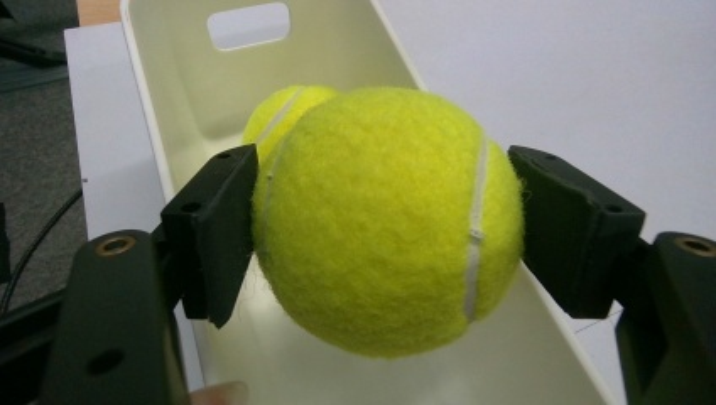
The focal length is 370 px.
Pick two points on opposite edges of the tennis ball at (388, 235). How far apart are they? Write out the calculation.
Actual span ≈ 5.3 cm
Edges: (388, 88), (388, 356)
Span in pixels = 356 − 88 = 268 px
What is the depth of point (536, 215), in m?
0.089
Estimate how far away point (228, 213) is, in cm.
7.8
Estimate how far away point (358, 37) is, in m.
0.170
